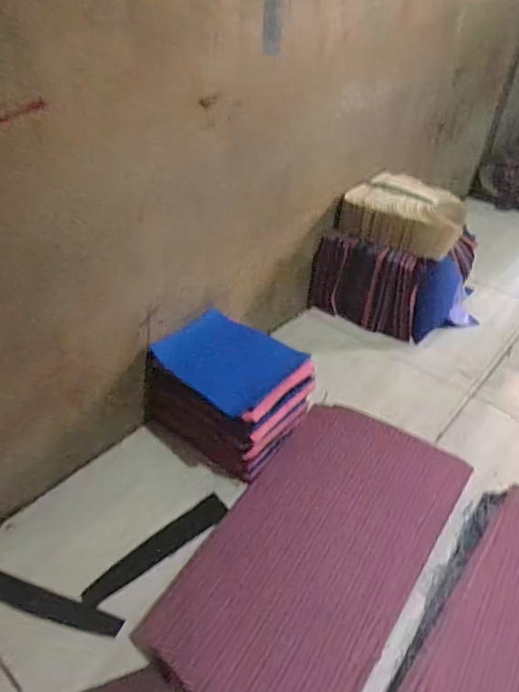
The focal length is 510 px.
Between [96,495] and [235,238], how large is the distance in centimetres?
48.7

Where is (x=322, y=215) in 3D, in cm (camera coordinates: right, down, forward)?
(13.1, -26.9, 106.0)

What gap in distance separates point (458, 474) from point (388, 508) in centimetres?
13.2

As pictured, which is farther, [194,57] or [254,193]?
[254,193]

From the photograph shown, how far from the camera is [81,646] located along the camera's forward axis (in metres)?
0.632

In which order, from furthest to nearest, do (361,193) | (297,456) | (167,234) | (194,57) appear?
1. (361,193)
2. (297,456)
3. (167,234)
4. (194,57)

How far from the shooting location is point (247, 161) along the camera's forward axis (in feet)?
2.658

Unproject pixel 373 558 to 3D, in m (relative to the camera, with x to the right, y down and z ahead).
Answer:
(0.150, 0.281, 0.684)

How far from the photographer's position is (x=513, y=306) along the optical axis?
48.95 inches

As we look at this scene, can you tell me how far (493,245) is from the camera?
5.800 ft

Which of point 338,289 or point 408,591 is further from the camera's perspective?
point 338,289

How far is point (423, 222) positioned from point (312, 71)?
0.363 metres

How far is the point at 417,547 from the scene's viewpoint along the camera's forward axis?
70.0cm

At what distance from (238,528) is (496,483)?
418 millimetres

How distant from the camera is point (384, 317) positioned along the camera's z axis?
1130 mm

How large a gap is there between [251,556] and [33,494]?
13.88 inches

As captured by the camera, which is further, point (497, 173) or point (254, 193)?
point (497, 173)

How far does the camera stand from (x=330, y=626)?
611 millimetres

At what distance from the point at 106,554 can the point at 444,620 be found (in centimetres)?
50.6

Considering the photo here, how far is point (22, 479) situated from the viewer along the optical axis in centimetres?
75.3

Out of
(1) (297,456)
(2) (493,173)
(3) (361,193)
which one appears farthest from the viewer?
(2) (493,173)

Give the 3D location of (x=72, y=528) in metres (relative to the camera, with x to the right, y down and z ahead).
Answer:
(-0.295, 0.287, 0.812)

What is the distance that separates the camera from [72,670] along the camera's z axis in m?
0.608
